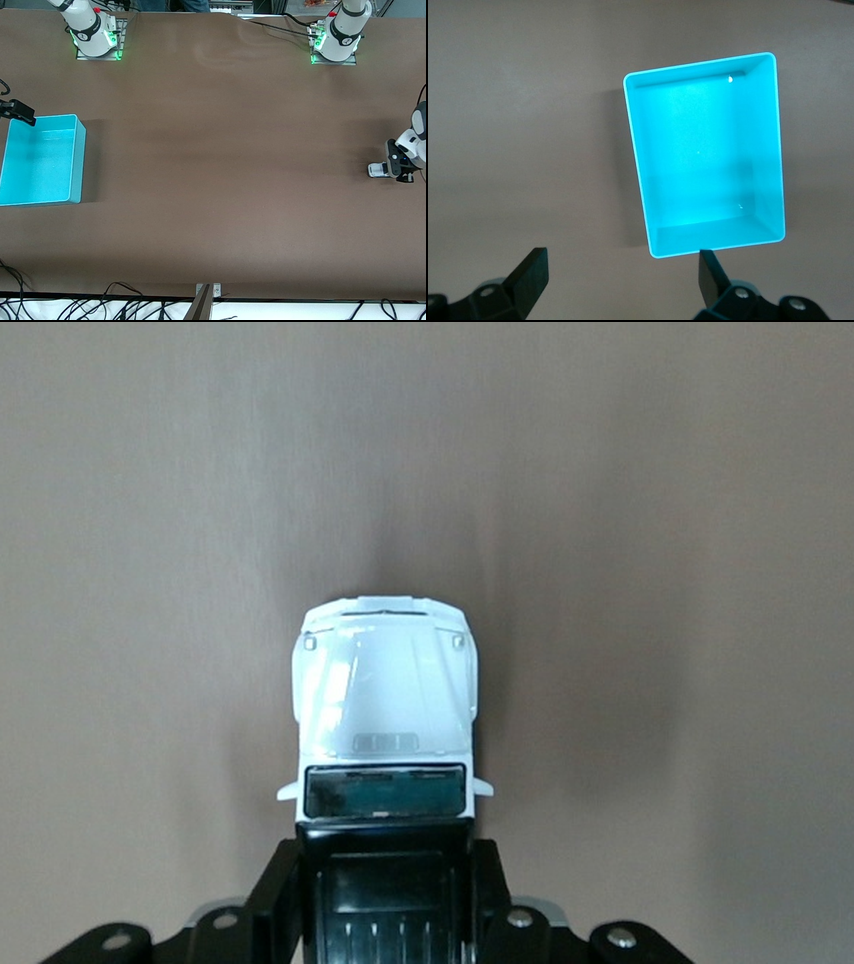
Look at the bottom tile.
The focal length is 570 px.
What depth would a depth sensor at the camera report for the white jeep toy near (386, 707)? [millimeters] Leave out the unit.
147

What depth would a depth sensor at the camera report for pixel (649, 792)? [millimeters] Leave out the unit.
187

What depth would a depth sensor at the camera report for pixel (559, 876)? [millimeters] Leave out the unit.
189

